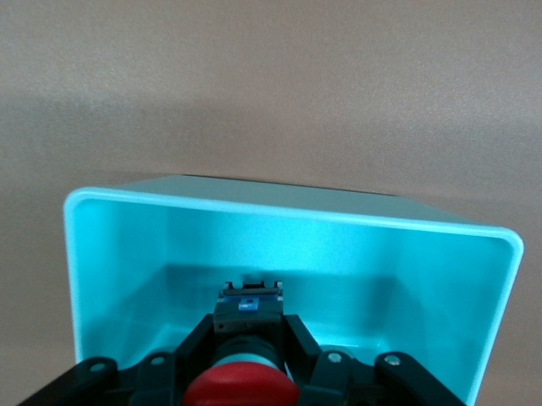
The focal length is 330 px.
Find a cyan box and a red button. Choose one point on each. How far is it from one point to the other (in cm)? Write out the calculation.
Cyan box: at (289, 211), depth ≈ 10.1 cm
Red button: at (242, 386), depth ≈ 10.2 cm
Gap in the image plane ≈ 5.7 cm
Depth gap = 10.2 − 10.1 = 0.1 cm
Total distance = √(gap in the image plane² + depth gap²) = √(5.7² + 0.1²) = 5.7 cm
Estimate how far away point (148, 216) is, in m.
0.150
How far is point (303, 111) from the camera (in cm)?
15.8
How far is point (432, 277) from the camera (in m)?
0.142
